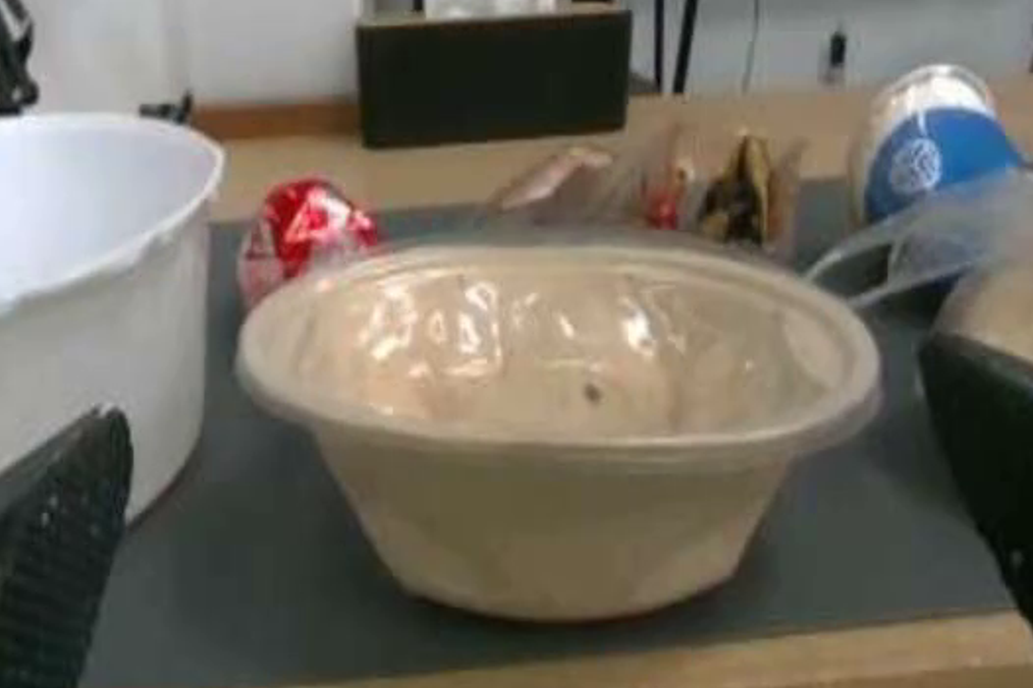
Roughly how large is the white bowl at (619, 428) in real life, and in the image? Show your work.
Physical span ≈ 15.8 cm
Endpoints: (317, 437), (862, 422)
Span in the image = √((862 − 317)² + (437 − 422)²) = 545 px
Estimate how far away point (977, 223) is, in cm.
34.7
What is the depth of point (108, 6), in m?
0.86
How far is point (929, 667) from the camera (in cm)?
29.0
